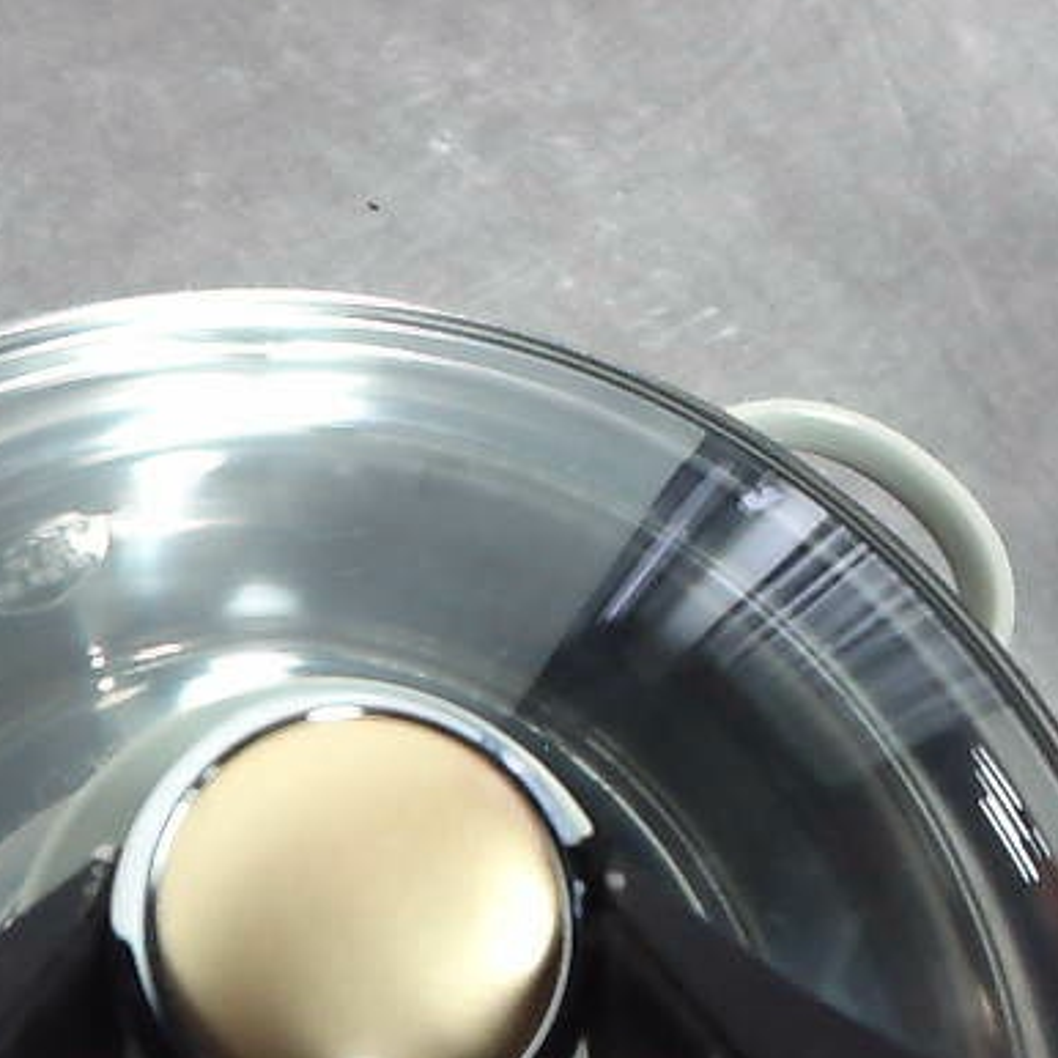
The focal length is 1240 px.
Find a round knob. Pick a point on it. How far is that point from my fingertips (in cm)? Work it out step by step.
Where the fingertips would meet: pixel (351, 886), depth ≈ 13.3 cm
Round knob: pixel (360, 892), depth ≈ 10.8 cm
Ahead = object depth - fingertip depth = 10.8 - 13.3 = -2.5 cm
Right of the fingertips ≈ 0.1 cm
Down from the fingertips ≈ -0.5 cm
Distance = √(ahead² + right² + down²) = √((-2.5)² + 0.1² + (-0.5)²) = 2.6 cm
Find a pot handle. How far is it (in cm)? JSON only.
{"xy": [820, 428], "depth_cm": 24.2}
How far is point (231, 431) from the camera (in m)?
0.216
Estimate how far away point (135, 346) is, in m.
0.211
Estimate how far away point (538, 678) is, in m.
0.234
